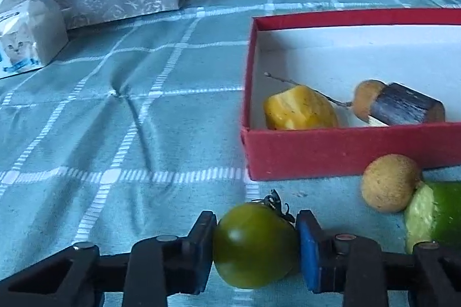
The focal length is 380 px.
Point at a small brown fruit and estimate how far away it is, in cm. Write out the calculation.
Position in the image: (390, 183)
Opposite edges: (374, 209), (404, 155)
Apparent size = sqrt((404 - 374)^2 + (209 - 155)^2) = 62 px
Real size: about 2.9 cm
Depth = focal length * real size / apparent size = 380 * 2.9 / 62 = 17.8 cm
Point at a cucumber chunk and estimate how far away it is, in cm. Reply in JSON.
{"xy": [455, 215], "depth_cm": 13.9}
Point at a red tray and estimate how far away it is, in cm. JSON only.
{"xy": [412, 142], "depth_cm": 18.7}
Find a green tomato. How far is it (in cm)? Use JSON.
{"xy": [255, 252], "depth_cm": 12.9}
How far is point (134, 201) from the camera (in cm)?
20.5
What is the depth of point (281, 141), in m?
0.19
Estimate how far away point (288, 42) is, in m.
0.35
